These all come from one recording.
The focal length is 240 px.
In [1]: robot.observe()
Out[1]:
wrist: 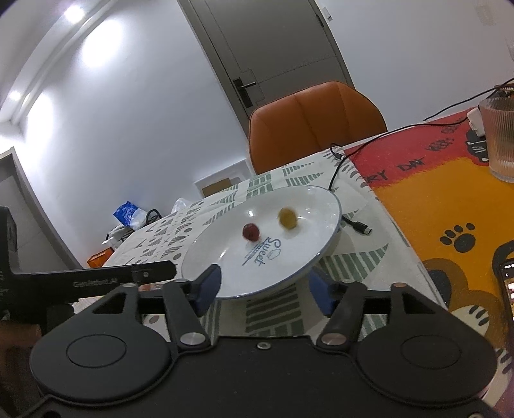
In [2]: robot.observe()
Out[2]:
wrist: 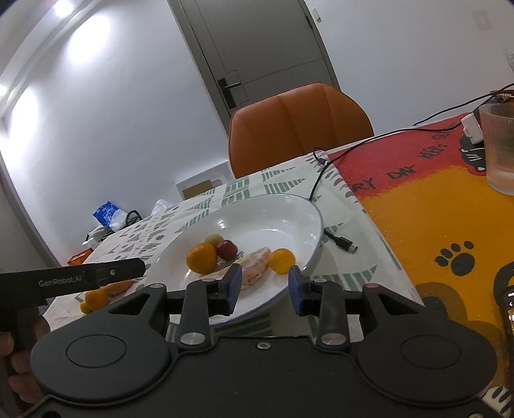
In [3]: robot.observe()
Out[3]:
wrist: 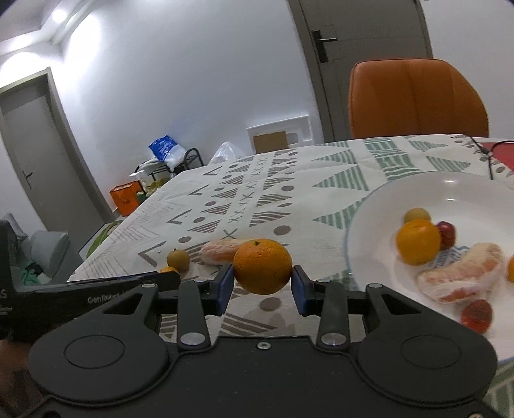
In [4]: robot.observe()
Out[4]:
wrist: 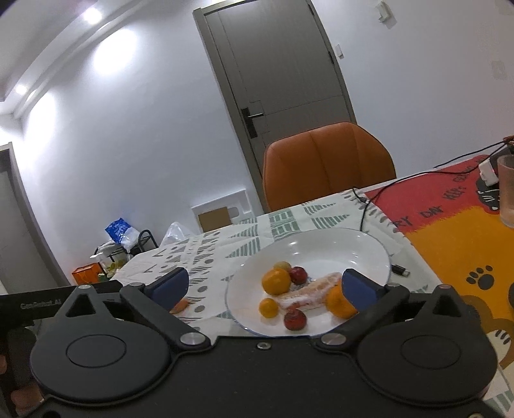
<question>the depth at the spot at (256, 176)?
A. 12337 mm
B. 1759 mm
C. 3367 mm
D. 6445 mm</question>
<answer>B</answer>
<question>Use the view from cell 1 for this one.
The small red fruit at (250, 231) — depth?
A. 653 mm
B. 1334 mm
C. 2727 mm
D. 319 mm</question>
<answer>D</answer>
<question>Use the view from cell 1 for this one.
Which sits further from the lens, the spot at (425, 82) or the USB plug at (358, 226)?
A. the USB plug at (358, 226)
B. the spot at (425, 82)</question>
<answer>B</answer>
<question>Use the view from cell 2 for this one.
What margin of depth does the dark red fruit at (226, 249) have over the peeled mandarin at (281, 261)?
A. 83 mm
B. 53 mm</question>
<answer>B</answer>
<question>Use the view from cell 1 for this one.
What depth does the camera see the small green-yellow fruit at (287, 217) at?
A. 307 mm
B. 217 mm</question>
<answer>A</answer>
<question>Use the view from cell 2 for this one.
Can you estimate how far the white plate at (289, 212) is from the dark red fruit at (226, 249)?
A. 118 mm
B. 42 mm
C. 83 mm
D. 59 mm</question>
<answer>C</answer>
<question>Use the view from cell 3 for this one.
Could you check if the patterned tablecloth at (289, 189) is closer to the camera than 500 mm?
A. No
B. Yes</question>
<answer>B</answer>
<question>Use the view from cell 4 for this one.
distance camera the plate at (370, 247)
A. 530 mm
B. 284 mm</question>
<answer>B</answer>
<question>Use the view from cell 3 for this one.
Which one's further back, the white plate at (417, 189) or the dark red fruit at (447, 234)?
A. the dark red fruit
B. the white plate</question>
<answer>B</answer>
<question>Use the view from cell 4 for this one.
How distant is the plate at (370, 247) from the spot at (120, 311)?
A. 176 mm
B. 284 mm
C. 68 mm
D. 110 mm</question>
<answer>B</answer>
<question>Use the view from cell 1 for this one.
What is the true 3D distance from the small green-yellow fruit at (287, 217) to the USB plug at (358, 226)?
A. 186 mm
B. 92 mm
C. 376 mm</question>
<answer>B</answer>
